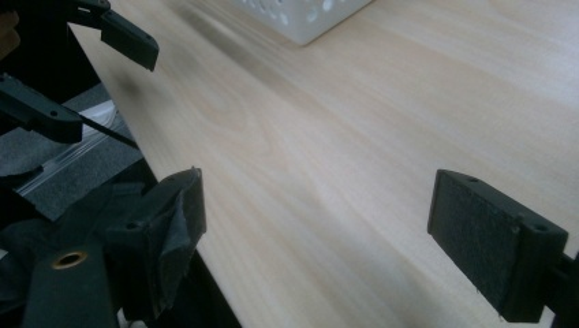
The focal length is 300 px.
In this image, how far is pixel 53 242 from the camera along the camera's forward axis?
27.9 cm

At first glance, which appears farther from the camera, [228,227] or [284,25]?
[284,25]

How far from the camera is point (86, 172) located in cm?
115.7

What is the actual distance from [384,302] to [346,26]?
194 mm

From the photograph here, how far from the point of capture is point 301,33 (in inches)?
8.50

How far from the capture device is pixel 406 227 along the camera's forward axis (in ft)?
0.451

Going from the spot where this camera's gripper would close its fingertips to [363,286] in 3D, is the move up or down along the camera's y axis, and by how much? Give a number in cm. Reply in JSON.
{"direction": "down", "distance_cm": 4.7}

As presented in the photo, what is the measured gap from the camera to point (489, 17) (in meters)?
0.195

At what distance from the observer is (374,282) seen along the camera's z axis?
0.422 ft

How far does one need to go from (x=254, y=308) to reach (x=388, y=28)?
8.00 inches

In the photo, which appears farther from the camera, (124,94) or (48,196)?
(48,196)

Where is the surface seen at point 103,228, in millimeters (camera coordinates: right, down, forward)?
(-166, 58, 263)

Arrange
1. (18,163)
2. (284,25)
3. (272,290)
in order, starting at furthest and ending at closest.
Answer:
(18,163)
(284,25)
(272,290)

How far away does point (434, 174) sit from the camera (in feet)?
0.485

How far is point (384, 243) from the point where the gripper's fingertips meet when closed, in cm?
5.2

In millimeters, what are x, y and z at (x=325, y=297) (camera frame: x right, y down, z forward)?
(16, 59, 131)

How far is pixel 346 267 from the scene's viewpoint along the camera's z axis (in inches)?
5.32

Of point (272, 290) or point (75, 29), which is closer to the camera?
point (272, 290)

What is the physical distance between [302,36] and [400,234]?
15.7 cm

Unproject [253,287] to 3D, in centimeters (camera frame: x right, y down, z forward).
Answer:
(-1.7, 5.9, 14.1)

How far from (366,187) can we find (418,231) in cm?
3.2

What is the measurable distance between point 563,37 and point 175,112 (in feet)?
0.832

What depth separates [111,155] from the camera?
116.9cm

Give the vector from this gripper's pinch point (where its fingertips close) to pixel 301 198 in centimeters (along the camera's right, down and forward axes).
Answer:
(-0.2, 1.2, 4.7)

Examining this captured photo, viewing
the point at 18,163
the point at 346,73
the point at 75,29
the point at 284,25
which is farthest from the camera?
the point at 18,163

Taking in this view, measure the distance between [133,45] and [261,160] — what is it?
0.129m

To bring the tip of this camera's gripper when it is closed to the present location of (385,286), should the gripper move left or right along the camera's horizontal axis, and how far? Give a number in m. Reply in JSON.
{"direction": "right", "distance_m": 0.033}
